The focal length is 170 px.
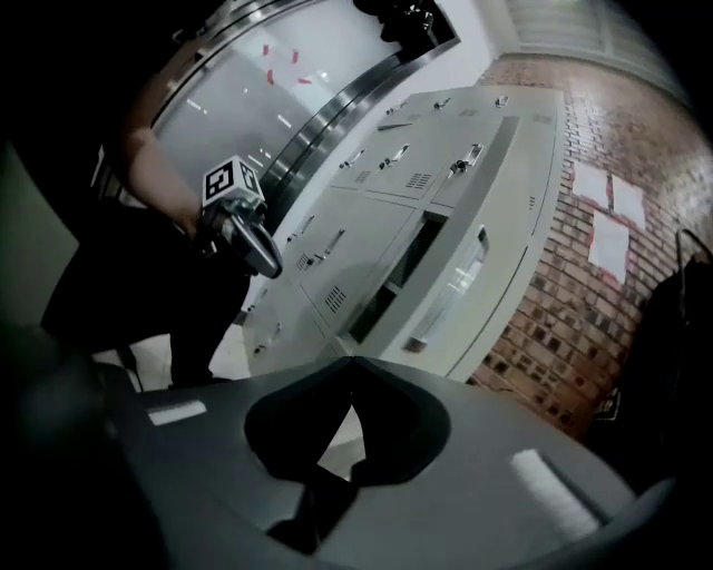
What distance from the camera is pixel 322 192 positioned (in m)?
0.833

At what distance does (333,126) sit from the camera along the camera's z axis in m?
0.776

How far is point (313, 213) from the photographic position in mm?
809

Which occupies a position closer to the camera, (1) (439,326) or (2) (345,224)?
(1) (439,326)

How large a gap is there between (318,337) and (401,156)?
28.39 inches

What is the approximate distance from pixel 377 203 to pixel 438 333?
44.7 centimetres

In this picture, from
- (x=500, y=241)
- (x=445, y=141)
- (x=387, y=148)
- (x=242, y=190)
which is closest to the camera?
(x=242, y=190)

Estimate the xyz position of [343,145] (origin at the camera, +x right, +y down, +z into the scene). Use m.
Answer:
(-0.071, -0.727, 0.747)

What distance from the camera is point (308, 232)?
77.6 centimetres

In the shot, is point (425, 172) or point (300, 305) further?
point (300, 305)

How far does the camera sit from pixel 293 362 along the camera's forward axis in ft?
1.824

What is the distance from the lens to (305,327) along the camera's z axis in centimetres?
56.8

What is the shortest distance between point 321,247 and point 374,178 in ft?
1.134

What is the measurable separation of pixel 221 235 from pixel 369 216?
0.438 meters

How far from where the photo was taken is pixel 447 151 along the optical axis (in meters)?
0.425

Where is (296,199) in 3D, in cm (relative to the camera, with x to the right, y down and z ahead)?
(-31.3, -43.0, 79.9)

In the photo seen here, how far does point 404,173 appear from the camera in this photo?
0.505 metres

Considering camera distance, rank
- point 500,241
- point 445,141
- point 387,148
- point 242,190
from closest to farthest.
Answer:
point 242,190
point 500,241
point 445,141
point 387,148

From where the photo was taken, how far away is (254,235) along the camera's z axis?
0.765ft

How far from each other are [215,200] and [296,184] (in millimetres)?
778

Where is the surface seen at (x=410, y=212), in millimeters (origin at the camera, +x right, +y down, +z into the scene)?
(152, -200, 447)

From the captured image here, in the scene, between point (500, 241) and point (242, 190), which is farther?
point (500, 241)

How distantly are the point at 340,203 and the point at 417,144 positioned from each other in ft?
1.284
